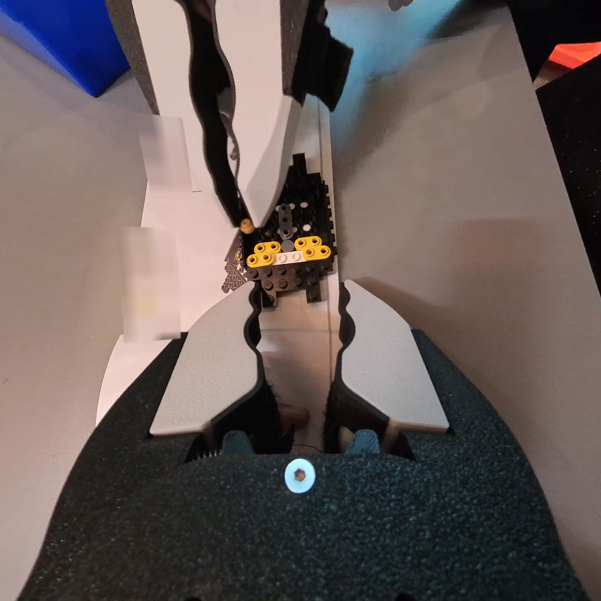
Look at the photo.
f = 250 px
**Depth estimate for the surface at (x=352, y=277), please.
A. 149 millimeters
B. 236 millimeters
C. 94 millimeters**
A

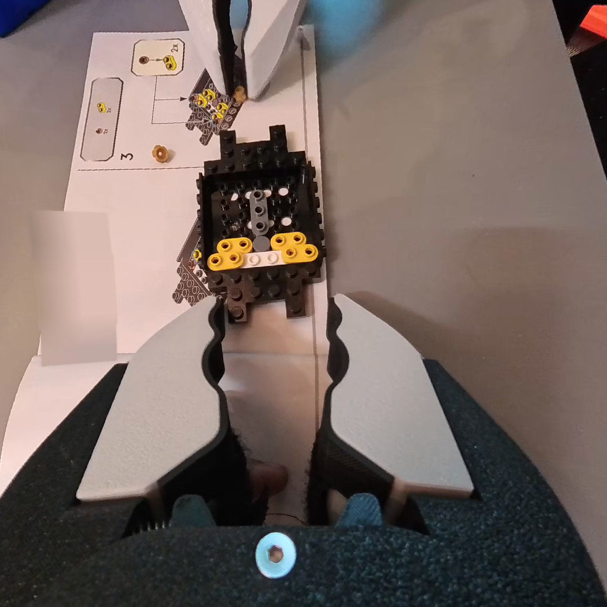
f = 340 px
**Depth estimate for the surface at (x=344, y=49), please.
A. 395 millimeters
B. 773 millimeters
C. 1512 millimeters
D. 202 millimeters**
D

